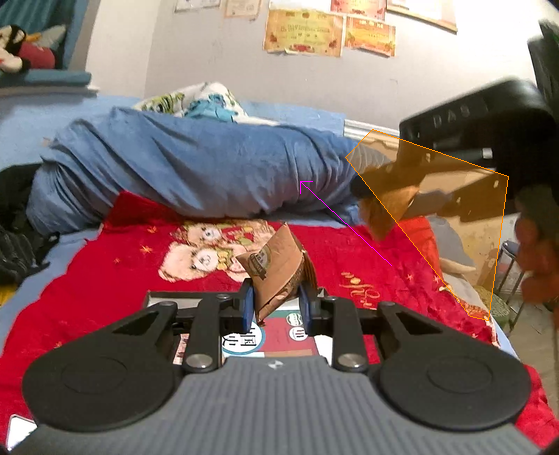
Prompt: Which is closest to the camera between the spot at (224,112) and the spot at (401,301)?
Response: The spot at (401,301) is closer to the camera.

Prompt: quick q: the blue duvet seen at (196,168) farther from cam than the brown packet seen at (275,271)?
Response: Yes.

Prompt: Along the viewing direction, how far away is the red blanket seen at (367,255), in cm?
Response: The camera is 67.0 centimetres from the red blanket seen at (367,255).

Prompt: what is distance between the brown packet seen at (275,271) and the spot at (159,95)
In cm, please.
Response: My estimate is 145.7 centimetres.

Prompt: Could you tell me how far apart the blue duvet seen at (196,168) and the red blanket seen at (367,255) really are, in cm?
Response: It comes to 51.0 centimetres.

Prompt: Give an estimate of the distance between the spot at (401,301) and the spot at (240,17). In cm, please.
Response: 140.1 centimetres or so.

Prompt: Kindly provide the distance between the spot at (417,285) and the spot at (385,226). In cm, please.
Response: roughly 45.6 centimetres

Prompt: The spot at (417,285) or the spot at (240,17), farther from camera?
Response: The spot at (240,17), by depth.

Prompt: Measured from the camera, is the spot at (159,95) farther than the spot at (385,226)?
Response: Yes.

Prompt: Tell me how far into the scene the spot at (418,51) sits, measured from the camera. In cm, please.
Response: It's 95.1 centimetres away.

